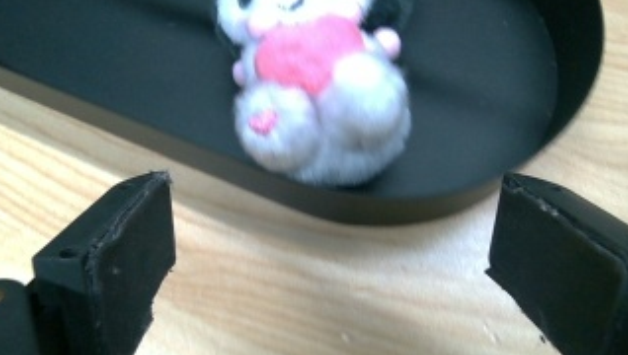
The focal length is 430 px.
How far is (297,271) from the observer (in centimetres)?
14.7

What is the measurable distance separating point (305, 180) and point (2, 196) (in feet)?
0.405

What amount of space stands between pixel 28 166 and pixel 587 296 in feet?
0.615

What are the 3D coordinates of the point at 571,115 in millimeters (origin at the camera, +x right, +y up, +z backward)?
(82, 20, -139)

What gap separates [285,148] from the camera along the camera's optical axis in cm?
12.1

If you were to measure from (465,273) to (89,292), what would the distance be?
0.120 metres

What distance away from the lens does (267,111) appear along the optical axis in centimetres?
11.9

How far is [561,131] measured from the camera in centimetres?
14.0

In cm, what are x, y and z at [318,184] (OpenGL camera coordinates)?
(0.1, -0.2, -13.1)

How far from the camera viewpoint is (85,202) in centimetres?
16.0

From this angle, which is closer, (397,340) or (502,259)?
(502,259)

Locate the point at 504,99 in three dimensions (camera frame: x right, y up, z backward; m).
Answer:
(0.074, 0.031, -0.171)

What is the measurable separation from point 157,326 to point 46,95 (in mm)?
98

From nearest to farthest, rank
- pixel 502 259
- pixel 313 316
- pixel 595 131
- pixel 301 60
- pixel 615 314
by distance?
pixel 615 314 < pixel 502 259 < pixel 301 60 < pixel 313 316 < pixel 595 131

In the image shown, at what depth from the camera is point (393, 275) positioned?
0.146m

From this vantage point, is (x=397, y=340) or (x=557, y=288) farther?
(x=397, y=340)

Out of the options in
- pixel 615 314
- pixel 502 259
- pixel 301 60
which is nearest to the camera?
pixel 615 314

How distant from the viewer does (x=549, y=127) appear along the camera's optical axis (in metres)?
0.164

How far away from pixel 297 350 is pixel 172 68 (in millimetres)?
125

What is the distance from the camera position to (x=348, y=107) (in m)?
0.116

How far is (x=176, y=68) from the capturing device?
0.182 meters

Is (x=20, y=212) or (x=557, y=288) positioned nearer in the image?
(x=557, y=288)

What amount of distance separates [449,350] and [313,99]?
0.089 meters
